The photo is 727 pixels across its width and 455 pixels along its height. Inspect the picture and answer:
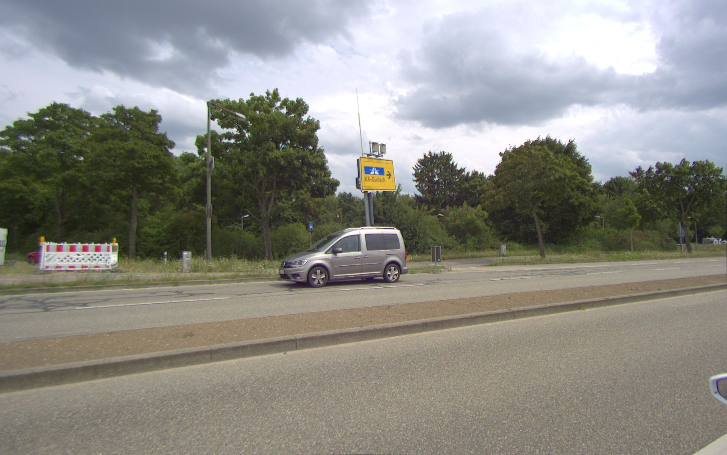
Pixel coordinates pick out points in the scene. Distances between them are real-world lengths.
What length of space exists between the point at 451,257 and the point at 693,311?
22.3 meters

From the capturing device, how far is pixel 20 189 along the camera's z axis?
3986cm

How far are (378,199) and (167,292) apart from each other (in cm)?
2257

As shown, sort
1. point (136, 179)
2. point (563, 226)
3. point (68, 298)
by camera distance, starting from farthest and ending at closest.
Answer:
point (563, 226)
point (136, 179)
point (68, 298)

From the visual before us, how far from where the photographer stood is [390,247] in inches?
498

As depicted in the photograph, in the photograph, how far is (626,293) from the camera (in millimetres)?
8547

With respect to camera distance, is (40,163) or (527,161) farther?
(40,163)

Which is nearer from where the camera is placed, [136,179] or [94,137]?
[94,137]

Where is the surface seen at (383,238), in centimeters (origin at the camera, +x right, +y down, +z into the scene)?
(58, 27, 1248)

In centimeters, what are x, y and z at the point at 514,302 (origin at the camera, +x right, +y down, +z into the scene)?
(281, 132, 708)

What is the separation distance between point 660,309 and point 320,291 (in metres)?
7.09

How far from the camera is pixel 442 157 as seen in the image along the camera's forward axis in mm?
64819

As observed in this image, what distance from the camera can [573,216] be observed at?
38.4 m

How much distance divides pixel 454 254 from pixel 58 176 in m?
34.8

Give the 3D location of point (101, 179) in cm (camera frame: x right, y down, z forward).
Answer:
(-2241, -411, 3157)

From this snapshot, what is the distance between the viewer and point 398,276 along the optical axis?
13.1 meters

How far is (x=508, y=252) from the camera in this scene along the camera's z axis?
33.8m

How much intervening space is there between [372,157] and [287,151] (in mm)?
8555

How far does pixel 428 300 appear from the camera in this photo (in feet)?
23.4

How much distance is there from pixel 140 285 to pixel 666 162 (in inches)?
1984

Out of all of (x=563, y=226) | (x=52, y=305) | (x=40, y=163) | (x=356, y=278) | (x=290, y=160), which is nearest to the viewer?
(x=52, y=305)

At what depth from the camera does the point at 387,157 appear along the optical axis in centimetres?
1724
